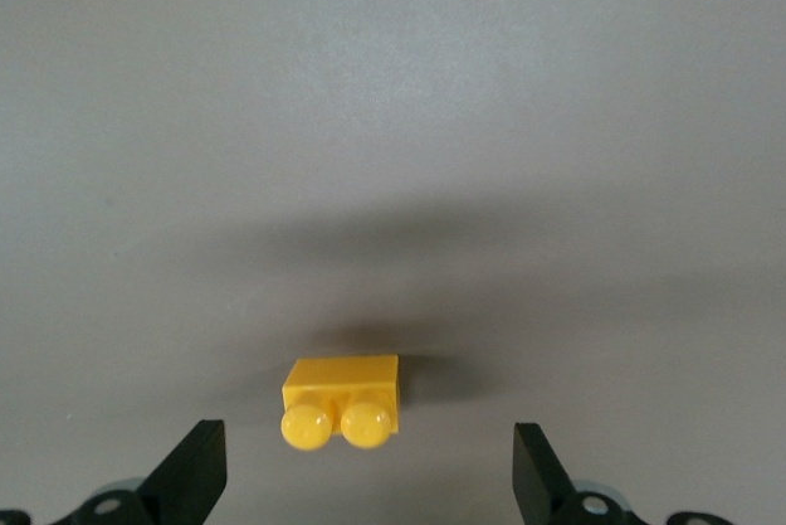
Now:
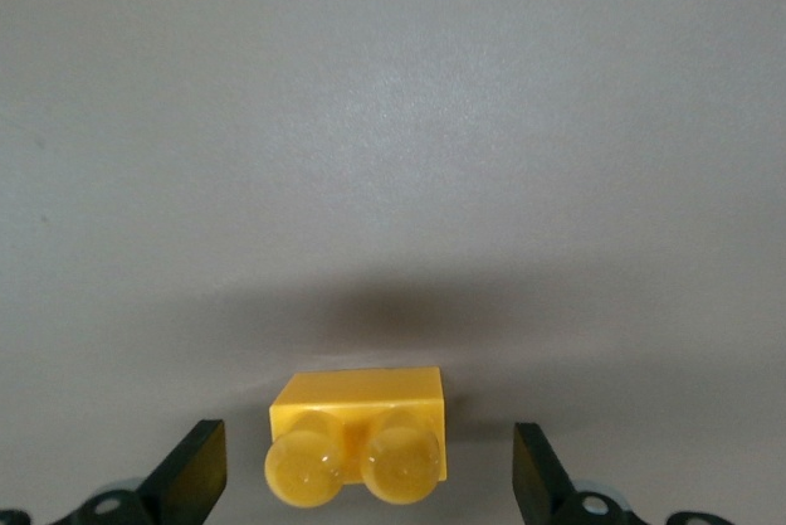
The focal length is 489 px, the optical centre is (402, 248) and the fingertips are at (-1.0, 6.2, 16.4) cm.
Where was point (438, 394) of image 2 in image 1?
[393, 379]
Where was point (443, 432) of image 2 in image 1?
[395, 403]
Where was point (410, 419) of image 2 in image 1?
[374, 396]
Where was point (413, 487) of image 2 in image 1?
[372, 438]
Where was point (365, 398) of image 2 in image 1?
[345, 381]
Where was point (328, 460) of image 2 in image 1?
[320, 422]
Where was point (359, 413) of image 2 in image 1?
[340, 391]
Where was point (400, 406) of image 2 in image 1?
[368, 386]
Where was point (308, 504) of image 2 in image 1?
[310, 447]
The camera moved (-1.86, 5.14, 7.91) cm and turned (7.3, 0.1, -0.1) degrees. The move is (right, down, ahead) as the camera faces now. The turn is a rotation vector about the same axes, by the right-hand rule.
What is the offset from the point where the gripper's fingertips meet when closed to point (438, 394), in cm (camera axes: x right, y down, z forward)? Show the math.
In image 1: (393, 379)
Lens distortion: small
Corrected for the turn = (393, 379) rotated by (-7.3, -0.1, 0.1) degrees = (391, 449)
Parallax in y = 449 − 394 = 55 px
Pixels from centre = 449 − 248 = 201 px
Depth = (focal length × move down − pixels from centre × move ahead) ÷ parallax = (489 × 5.14 − 201 × 7.91) ÷ 55 = (2513.46 − 1589.91) ÷ 55 = 923.55 ÷ 55 = 16.8 cm
Right of the camera = (x − centre x) × depth ÷ focal length = (438 − 402) × 16.8 ÷ 489 = 1.2 cm
Down from the camera = (y − centre y) × depth ÷ focal length = (394 − 248) × 16.8 ÷ 489 = 5.0 cm
From the fingertips = (right, down, depth) − fingertips = (1.2, 5.0, 16.8) − (-1.0, 6.2, 16.4) = (2.2, -1.2, 0.4) cm
Between the fingers? maybe
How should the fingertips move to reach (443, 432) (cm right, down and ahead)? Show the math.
In image 1: (395, 403)
Lens distortion: small
Corrected for the turn = (395, 403) rotated by (-7.3, -0.1, 0.1) degrees = (393, 475)
Parallax in x = 393 − 443 = -50 px
Pixels from centre = 393 − 402 = -9 px
Depth = (focal length × move right − pixels from centre × move ahead) ÷ parallax = (489 × (-1.86) − (-9) × 7.91) ÷ (-50) = (-909.54 − (-71.19)) ÷ (-50) = -838.35 ÷ (-50) = 16.8 cm
Right of the camera = (x − centre x) × depth ÷ focal length = (443 − 402) × 16.8 ÷ 489 = 1.4 cm
Down from the camera = (y − centre y) × depth ÷ focal length = (432 − 248) × 16.8 ÷ 489 = 6.3 cm
From the fingertips = (right, down, depth) − fingertips = (1.4, 6.3, 16.8) − (-1.0, 6.2, 16.4) = (2.4, 0.1, 0.4) cm
Between the fingers? maybe
